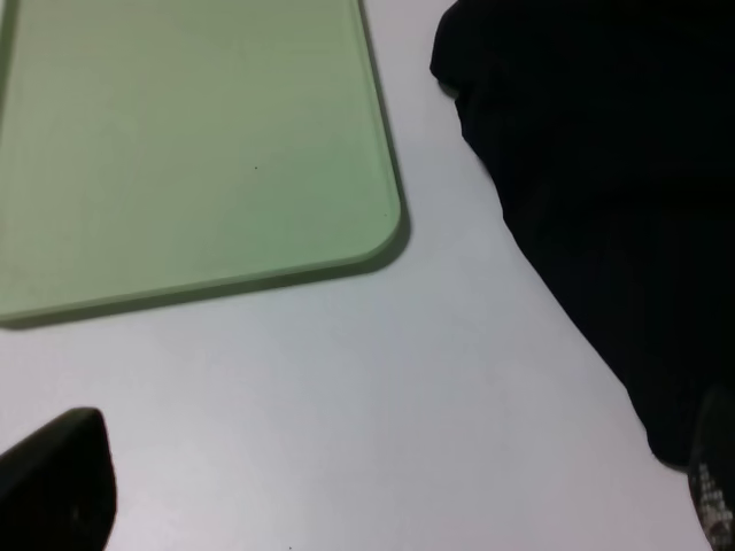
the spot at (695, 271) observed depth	38 centimeters
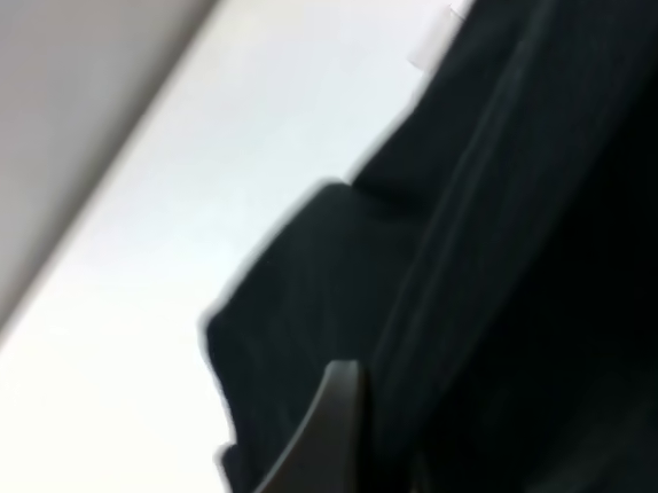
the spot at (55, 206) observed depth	37 centimeters
